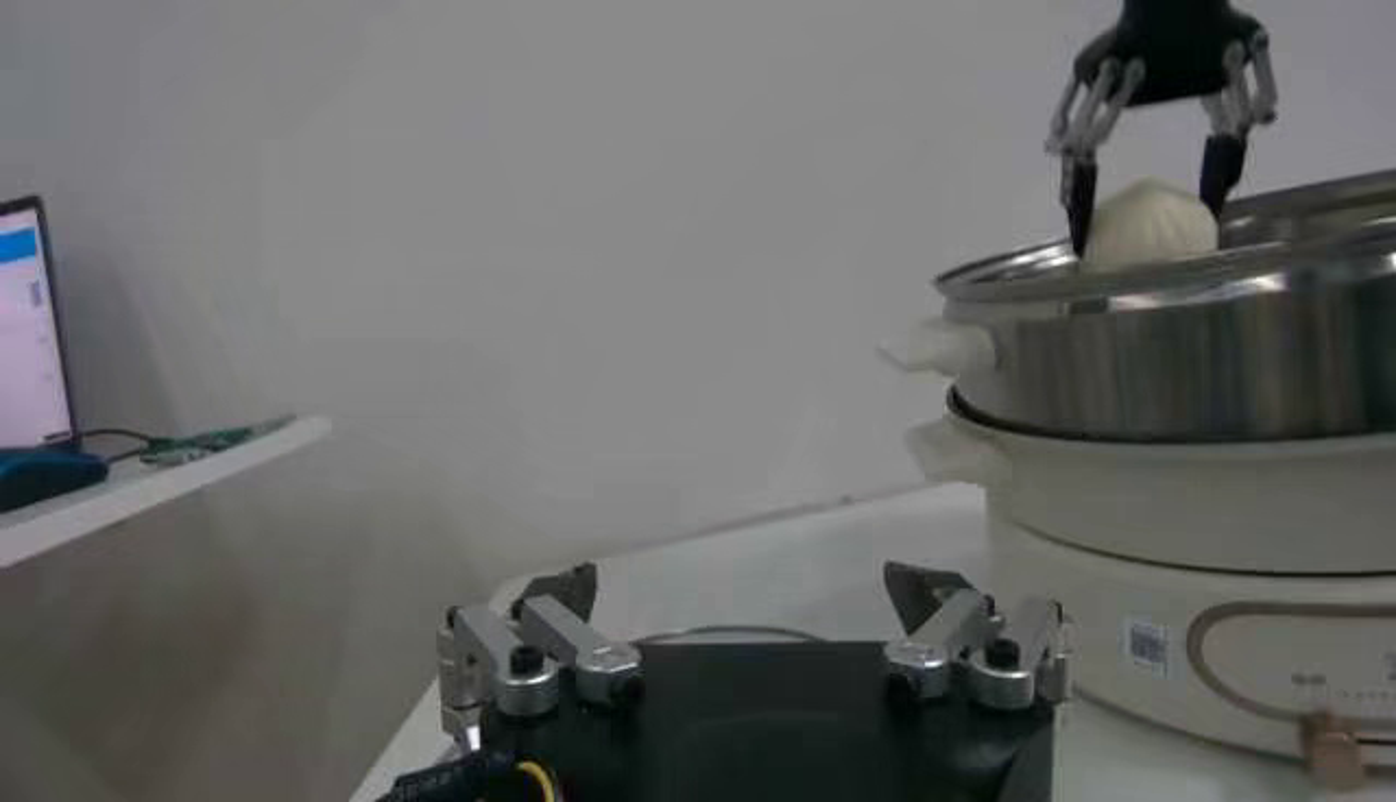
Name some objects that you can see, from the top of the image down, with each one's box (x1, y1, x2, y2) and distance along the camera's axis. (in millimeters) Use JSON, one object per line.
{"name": "laptop", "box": [0, 196, 76, 449], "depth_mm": 636}
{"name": "blue computer mouse", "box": [0, 449, 109, 512], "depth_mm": 440}

